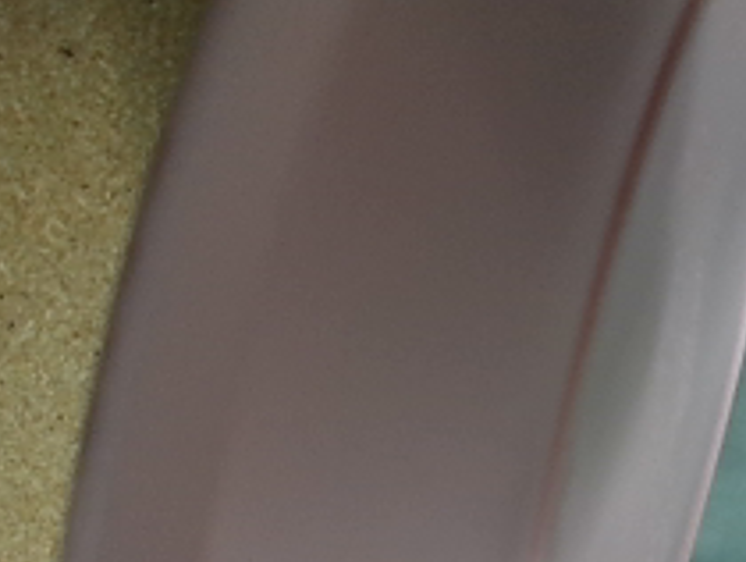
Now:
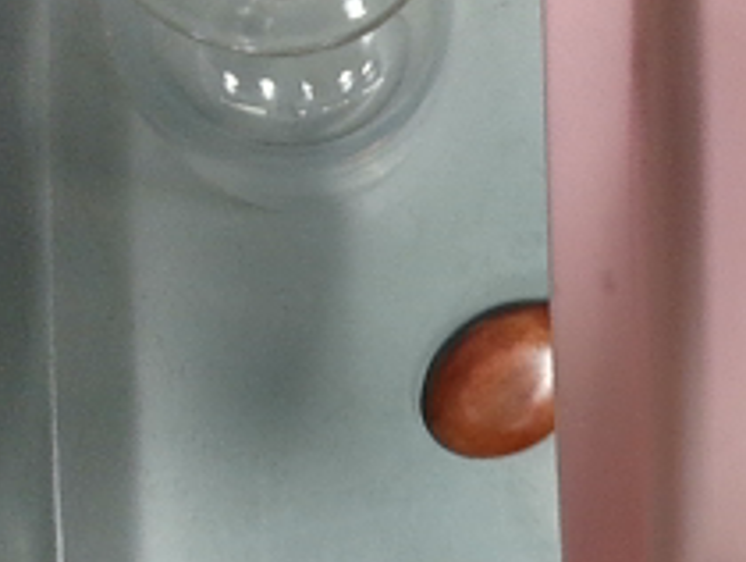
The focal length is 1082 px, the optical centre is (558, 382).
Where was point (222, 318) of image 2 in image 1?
out of view
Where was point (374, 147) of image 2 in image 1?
out of view
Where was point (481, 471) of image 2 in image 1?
out of view
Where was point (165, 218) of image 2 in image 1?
out of view
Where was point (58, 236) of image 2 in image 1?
out of view
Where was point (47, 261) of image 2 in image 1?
out of view
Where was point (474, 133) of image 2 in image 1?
out of view
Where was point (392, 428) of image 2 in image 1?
out of view
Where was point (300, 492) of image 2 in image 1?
out of view
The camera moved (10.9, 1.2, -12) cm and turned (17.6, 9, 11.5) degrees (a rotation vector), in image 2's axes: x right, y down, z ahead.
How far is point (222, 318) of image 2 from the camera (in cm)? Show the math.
In image 1: out of view, so can't triangulate
Estimated depth ~ 32.4 cm
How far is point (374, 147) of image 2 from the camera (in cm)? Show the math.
In image 1: out of view, so can't triangulate
Estimated depth ~ 32.9 cm
